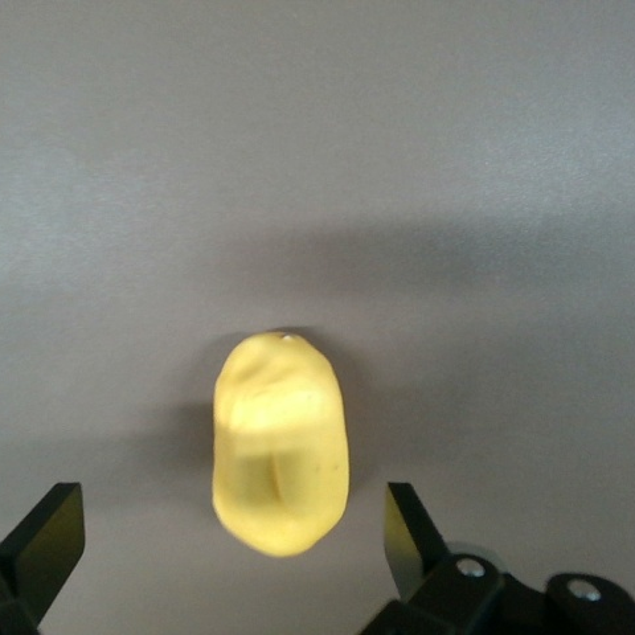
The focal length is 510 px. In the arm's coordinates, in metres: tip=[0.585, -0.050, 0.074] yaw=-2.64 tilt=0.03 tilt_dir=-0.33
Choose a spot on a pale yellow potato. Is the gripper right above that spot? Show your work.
Pale yellow potato: pixel (279, 422)
Where the gripper would land: (242, 481)
Gap right in the image ≈ 0.015 m
Gap up in the image ≈ 0.024 m
Image right, in the arm's axes = (cos(yaw), sin(yaw)) = (cos(-2.64), sin(-2.64)) = (-0.877, -0.481)
Image up, in the arm's axes = (-sin(yaw), cos(yaw)) = (0.481, -0.877)
Move = gap right * image right + gap up * image up = 0.015 * (-0.877, -0.481) + 0.024 * (0.481, -0.877) = (-0.002, -0.028) m
Target = tip + move = (0.585, -0.050) + (-0.002, -0.028) = (0.583, -0.078) m
Distance to move = sqrt((-0.002)^2 + (-0.028)^2) = 0.028 m
Lined up (within 0.02 m)? 0.028 >= 0.02, so no
